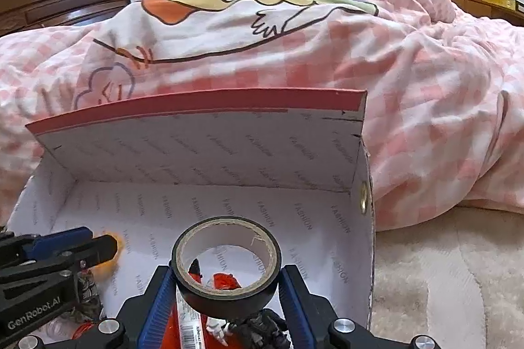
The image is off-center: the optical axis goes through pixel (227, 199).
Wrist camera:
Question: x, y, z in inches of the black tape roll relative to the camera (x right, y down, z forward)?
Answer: [0.0, 1.6, 4.1]

